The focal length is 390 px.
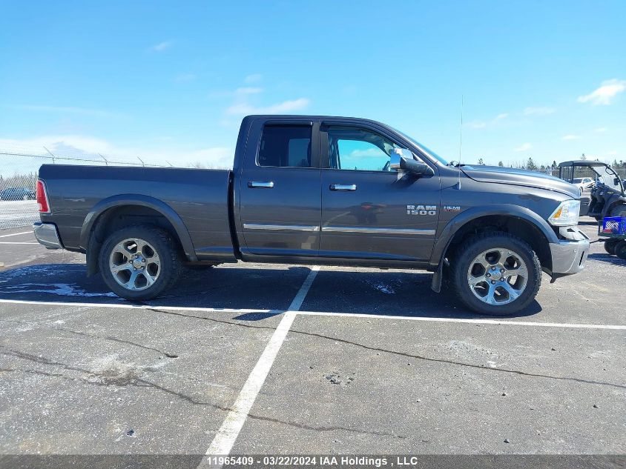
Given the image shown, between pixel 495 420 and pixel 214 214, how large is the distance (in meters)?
3.35

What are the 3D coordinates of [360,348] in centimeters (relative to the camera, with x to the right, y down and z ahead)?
(42, 100, 345)

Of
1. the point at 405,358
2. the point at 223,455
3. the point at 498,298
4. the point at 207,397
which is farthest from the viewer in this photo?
the point at 498,298

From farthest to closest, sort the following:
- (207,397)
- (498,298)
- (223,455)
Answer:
(498,298), (207,397), (223,455)

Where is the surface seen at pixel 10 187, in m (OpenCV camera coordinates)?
(-15.58, -2.45, 20.31)

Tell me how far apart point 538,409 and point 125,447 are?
2.54 metres

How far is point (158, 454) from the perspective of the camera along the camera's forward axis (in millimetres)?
2103

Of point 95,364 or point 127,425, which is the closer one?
point 127,425

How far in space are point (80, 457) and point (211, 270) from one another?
170 inches

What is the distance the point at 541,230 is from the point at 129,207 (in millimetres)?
4670

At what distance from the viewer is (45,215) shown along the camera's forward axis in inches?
184

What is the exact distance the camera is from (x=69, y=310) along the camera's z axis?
172 inches

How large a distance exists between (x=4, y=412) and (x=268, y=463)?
176 cm

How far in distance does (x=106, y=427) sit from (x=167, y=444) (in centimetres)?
44

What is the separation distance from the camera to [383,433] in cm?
230

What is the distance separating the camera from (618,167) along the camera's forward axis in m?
35.6

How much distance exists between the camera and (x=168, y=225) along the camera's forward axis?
15.8 feet

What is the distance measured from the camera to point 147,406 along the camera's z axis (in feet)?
8.34

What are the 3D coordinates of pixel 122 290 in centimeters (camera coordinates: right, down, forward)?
(-227, 67, 467)

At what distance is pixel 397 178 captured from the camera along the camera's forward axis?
170 inches

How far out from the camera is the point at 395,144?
445cm

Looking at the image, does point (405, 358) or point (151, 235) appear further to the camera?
point (151, 235)

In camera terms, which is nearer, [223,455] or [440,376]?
[223,455]
